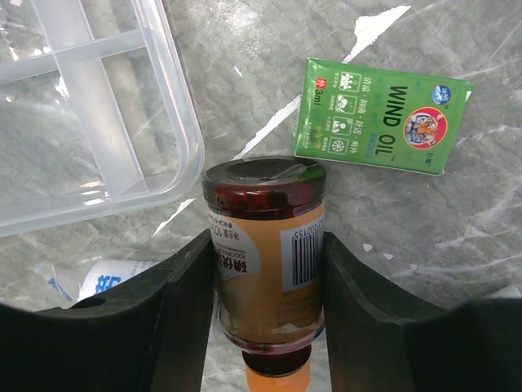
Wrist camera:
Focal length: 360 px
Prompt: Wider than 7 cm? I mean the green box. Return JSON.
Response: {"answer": false}

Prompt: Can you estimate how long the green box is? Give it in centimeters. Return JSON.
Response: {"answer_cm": 5.6}

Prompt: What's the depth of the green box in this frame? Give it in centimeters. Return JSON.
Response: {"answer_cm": 12.4}

